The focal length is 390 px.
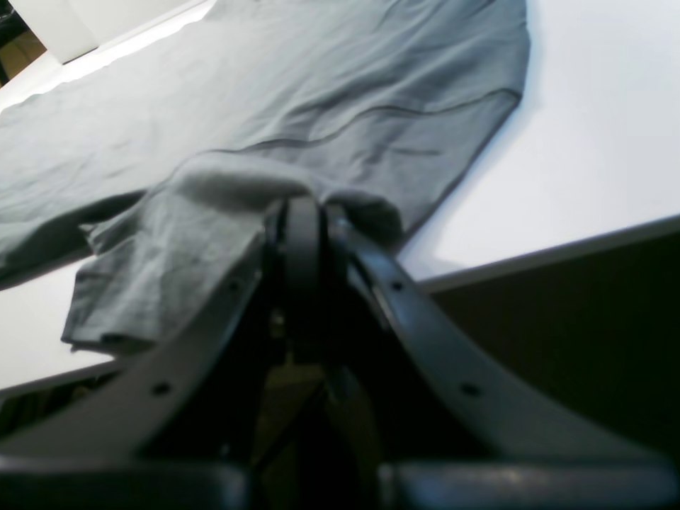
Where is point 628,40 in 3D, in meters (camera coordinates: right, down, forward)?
(0.145, -0.109, 0.206)

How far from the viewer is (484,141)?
0.598 feet

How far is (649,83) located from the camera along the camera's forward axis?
0.179 meters

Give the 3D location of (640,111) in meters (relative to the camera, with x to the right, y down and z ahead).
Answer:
(0.124, -0.059, 0.169)

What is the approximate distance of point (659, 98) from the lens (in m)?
0.171

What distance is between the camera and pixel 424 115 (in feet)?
0.639

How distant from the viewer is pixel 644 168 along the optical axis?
0.484 ft

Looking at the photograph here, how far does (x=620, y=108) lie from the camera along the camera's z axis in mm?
174

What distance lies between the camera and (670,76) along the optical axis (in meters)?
0.178

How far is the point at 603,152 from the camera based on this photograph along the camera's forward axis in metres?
0.159

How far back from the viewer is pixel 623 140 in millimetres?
160
